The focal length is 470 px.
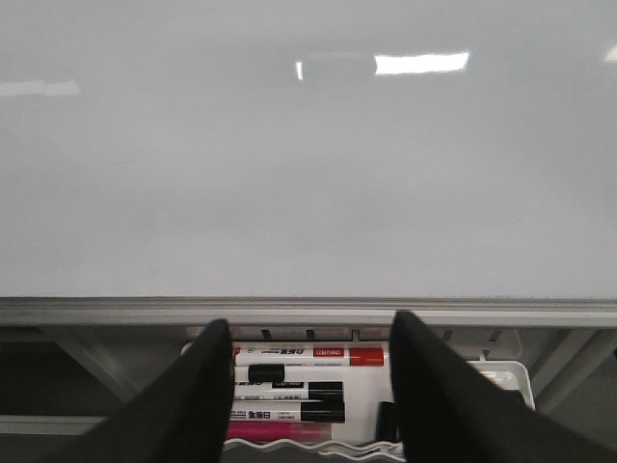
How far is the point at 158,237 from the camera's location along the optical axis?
294mm

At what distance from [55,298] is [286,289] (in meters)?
0.155

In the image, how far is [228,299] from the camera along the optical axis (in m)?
0.308

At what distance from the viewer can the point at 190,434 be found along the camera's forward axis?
0.078 meters

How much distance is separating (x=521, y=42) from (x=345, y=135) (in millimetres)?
98

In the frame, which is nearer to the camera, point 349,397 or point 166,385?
point 166,385

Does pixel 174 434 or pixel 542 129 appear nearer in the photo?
pixel 174 434

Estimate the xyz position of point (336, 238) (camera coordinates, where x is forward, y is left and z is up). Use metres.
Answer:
(0.286, -0.015, -0.011)

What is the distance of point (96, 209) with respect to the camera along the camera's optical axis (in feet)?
0.951

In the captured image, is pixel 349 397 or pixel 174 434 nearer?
pixel 174 434

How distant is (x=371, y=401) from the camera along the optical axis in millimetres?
419

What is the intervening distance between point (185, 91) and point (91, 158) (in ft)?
0.235

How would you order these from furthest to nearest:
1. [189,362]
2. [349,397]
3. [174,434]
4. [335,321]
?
[349,397]
[335,321]
[189,362]
[174,434]

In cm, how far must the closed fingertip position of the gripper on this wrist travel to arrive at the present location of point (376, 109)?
17.0

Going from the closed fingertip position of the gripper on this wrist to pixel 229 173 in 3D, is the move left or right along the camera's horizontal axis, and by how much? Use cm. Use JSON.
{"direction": "left", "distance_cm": 4.9}

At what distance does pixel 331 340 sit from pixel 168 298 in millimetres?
184

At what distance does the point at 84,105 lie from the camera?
26.6cm

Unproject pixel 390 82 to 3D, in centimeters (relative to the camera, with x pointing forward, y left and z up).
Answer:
(25.0, -4.1, 7.3)

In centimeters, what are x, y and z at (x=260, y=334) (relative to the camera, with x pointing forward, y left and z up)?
(43.5, 4.8, -10.4)

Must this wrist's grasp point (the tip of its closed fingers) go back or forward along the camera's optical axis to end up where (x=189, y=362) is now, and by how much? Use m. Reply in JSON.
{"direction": "back", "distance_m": 0.027}

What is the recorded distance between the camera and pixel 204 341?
9.8cm

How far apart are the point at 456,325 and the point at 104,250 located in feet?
0.739

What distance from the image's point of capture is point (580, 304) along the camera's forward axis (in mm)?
292

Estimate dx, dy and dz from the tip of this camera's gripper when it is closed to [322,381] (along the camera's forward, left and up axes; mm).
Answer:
(307, -8, -112)

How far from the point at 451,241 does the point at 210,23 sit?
0.181 metres

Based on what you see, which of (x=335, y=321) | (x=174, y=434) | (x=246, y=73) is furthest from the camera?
(x=335, y=321)

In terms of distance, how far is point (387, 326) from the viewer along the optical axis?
0.296 meters
